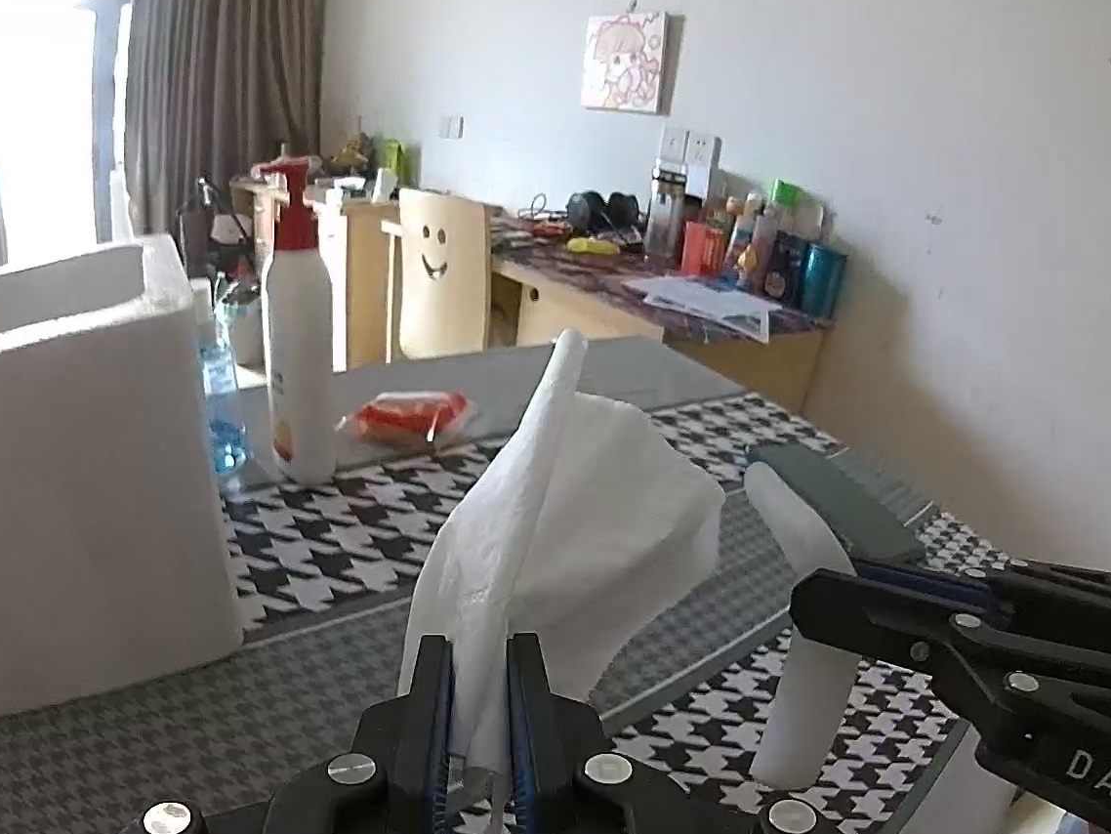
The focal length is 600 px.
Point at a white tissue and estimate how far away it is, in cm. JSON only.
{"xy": [588, 524], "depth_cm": 13.3}
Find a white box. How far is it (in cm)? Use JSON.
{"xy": [2, 463], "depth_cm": 14.8}
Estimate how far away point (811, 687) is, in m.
0.131
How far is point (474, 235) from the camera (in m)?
1.017
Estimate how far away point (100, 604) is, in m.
0.196
